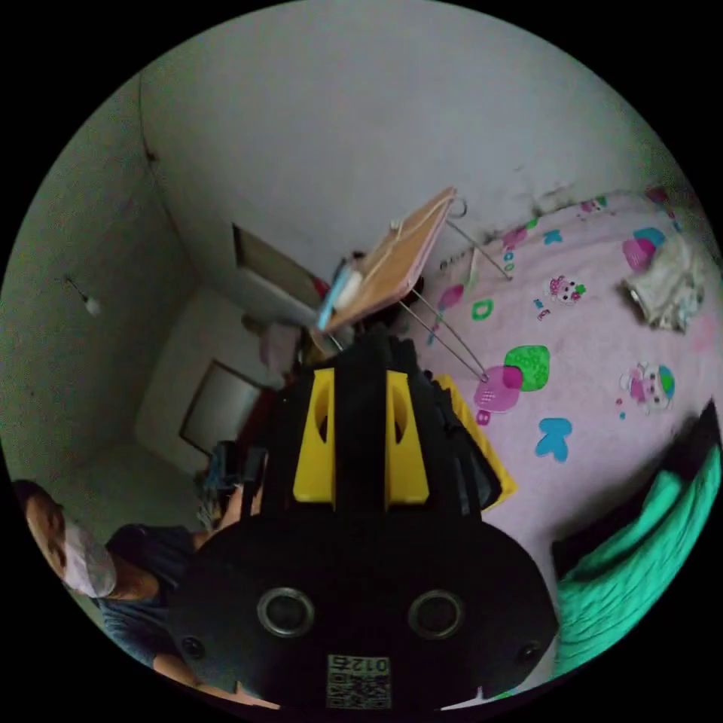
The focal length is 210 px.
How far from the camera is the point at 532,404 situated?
0.323m

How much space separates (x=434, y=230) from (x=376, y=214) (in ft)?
2.261

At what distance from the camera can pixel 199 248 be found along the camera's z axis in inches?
68.04

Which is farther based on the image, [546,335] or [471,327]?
[471,327]

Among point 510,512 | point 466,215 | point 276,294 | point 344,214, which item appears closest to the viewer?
point 510,512

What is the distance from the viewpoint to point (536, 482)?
24.6cm

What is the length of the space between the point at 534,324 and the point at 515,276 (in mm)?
218

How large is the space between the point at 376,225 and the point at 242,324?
3408 mm

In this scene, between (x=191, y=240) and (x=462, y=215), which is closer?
(x=462, y=215)

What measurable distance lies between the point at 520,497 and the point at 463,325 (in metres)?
0.503

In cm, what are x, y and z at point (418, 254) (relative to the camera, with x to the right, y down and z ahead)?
(8.6, -17.8, 29.6)

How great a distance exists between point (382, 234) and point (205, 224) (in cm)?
160.6

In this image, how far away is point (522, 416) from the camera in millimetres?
329

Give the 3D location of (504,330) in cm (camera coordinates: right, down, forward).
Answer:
(36.0, -9.4, 46.4)

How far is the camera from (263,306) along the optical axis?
2776 millimetres

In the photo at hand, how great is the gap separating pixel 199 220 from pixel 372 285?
199.5 cm

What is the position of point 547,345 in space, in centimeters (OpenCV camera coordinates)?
(38.9, -4.7, 34.1)

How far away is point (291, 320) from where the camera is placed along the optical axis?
117.00 inches

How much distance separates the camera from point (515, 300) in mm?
471

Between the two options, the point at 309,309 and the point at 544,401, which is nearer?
the point at 544,401

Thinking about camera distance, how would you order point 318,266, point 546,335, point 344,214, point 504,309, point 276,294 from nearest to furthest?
1. point 546,335
2. point 504,309
3. point 344,214
4. point 318,266
5. point 276,294

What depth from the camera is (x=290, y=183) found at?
0.761 m

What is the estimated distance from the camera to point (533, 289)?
428 mm
